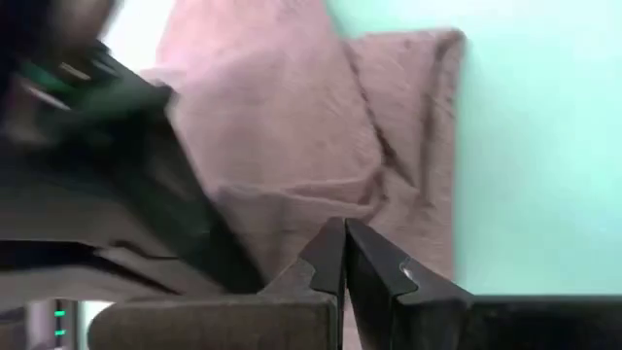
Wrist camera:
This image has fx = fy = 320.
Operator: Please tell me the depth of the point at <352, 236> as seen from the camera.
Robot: 8.8 cm
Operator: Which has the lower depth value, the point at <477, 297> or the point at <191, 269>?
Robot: The point at <477, 297>
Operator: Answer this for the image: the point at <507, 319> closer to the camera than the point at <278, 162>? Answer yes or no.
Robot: Yes
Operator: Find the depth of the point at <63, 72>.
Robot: 7.9 cm
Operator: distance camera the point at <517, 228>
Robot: 12.1 cm
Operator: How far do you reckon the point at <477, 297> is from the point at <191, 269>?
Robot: 8.7 cm
